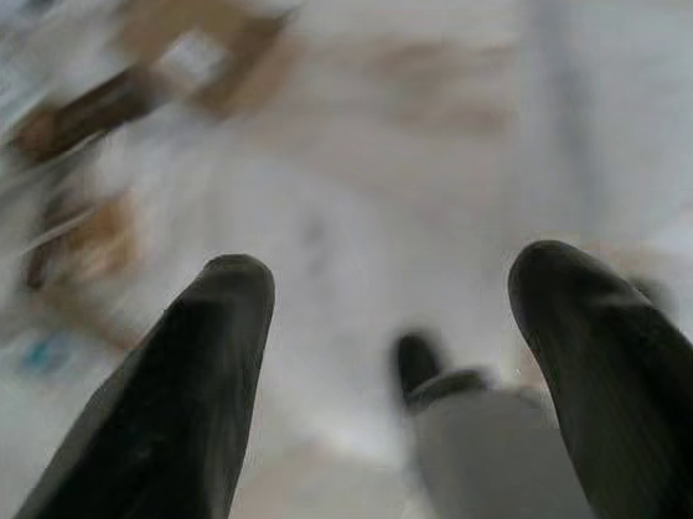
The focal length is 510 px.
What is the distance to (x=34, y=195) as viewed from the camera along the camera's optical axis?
76.6 centimetres

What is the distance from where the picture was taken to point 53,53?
769 mm

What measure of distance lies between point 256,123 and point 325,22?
0.189m

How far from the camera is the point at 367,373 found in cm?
63.7

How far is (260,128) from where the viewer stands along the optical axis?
738 mm

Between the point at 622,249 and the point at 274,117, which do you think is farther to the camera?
the point at 274,117

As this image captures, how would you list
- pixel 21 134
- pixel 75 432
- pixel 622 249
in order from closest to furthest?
1. pixel 75 432
2. pixel 622 249
3. pixel 21 134

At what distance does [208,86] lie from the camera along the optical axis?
28.37 inches

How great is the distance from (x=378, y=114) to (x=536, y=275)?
68.3cm

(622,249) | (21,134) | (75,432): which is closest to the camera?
(75,432)

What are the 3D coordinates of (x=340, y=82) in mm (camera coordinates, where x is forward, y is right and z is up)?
(749, -8, 266)

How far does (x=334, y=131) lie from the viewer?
2.422ft

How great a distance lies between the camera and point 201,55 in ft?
2.378

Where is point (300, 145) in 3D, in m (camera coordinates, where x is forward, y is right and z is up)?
(0.734, -0.065, 0.166)

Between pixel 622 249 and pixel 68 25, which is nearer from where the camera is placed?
pixel 622 249

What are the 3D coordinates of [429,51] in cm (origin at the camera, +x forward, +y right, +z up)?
(74.6, 12.7, 31.5)

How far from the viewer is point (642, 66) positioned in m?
0.704

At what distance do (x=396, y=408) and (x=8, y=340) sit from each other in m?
0.562

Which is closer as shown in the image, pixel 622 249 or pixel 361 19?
pixel 622 249

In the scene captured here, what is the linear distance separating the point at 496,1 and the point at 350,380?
1.963 ft

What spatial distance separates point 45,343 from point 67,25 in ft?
1.563

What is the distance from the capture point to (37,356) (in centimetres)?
69.0

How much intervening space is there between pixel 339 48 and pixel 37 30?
0.458 meters
